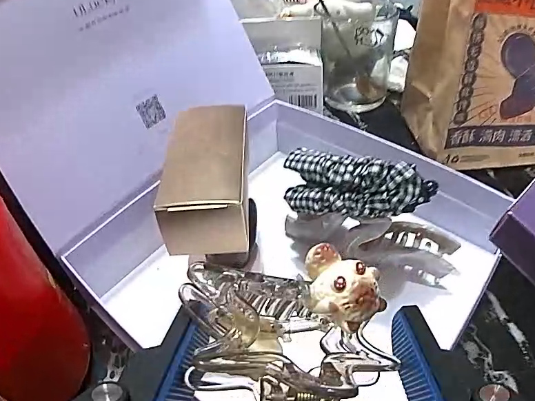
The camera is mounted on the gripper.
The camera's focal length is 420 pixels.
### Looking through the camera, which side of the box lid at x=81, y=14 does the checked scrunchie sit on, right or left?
right

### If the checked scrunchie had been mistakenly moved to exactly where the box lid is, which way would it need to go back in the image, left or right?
right

